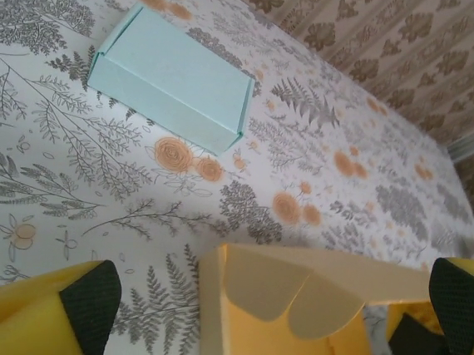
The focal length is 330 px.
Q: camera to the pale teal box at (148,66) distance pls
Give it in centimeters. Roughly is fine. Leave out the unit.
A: 31
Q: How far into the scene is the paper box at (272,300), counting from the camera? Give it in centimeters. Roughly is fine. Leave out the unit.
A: 20
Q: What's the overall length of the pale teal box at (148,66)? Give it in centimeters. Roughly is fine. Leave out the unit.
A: 15
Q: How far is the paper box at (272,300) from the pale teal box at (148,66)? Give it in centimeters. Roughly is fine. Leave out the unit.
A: 24
